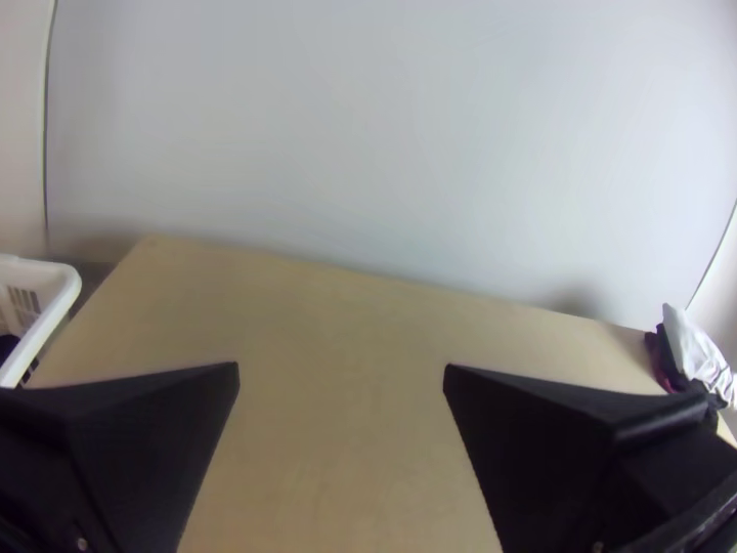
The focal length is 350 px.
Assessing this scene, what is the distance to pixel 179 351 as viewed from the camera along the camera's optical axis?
319 millimetres

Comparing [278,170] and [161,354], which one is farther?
[278,170]

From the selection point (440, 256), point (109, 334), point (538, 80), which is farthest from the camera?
point (440, 256)

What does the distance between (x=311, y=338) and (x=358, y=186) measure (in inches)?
12.06

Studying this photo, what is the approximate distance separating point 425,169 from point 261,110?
0.29 m

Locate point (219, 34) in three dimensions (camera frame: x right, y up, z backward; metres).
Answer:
(-0.229, 0.393, -0.432)

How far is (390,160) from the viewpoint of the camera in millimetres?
578

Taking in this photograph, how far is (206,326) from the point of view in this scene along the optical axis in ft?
1.19

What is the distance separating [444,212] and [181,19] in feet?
1.91

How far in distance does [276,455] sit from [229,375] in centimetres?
20.4

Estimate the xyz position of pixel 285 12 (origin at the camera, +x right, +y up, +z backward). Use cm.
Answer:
(-12.0, 41.3, -42.8)

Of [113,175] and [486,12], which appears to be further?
[113,175]

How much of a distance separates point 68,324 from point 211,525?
0.28m

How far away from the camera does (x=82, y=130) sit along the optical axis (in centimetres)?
47.3

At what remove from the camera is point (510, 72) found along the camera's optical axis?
1.647ft

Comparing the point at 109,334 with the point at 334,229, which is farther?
the point at 334,229

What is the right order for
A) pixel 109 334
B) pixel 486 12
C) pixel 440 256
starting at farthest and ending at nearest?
pixel 440 256
pixel 486 12
pixel 109 334

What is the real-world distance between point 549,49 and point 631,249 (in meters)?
0.53

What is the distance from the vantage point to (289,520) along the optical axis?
0.21 metres

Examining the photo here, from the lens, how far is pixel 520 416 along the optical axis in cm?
6.9

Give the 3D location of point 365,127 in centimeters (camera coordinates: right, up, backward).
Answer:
(-0.1, 24.4, -54.4)

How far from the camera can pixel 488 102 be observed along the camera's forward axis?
0.53 meters

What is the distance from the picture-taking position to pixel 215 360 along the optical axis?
0.33m
